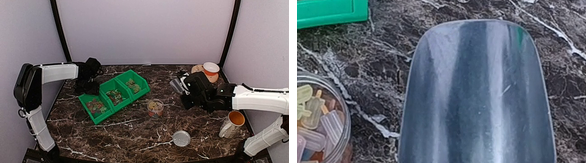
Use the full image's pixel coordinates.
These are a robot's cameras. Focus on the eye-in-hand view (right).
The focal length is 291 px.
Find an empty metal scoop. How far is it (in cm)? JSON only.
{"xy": [476, 142], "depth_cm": 11.5}
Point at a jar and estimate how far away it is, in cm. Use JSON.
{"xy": [300, 128], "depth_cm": 19.9}
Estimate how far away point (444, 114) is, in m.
0.12
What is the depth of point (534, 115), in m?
0.11
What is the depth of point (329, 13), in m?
0.26
